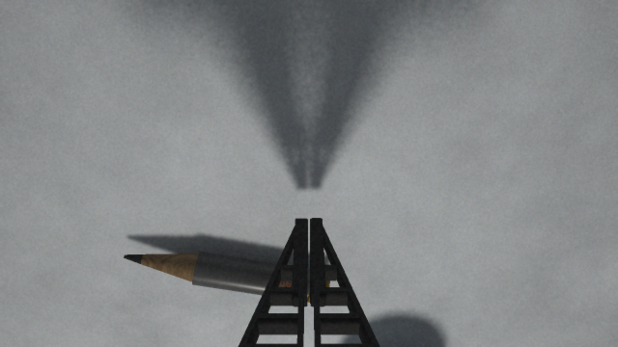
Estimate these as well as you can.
The left/right displacement of the marker relative to the tool tip is 45 millimetres to the left.
To line the gripper up with the marker in its own frame, it must move 29 millimetres down.
The axial distance from the jaws to the spot at pixel x=235, y=346 is 12 millimetres.
Straight-line range from the fingertips to the spot at pixel x=134, y=173: 82 millimetres.
